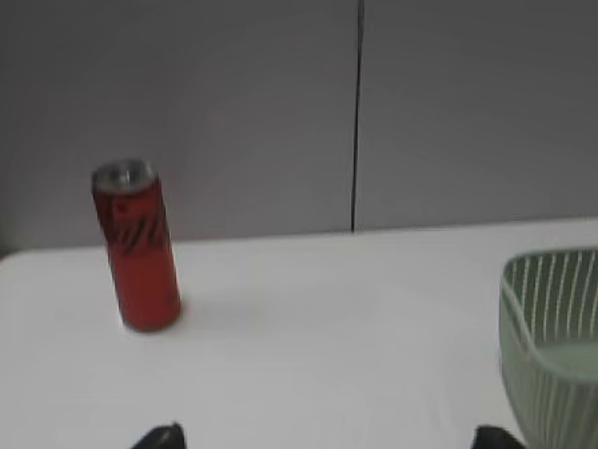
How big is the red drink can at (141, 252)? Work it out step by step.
True span ~ 15.1 cm
Edge pixels: (119, 160), (159, 328)
Span in pixels = sqrt((159 - 119)**2 + (328 - 160)**2) = 173 px
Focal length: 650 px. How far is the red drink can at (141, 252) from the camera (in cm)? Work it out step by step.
Distance = focal length * true span / span in pixels = 650 * 15.1 / 173 = 56.7 cm
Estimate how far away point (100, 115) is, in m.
0.628
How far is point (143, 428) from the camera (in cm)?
49.8
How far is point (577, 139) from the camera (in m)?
0.717
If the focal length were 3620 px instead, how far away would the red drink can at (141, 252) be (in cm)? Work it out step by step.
Distance = focal length * true span / span in pixels = 3620 * 15.1 / 173 = 316.0 cm
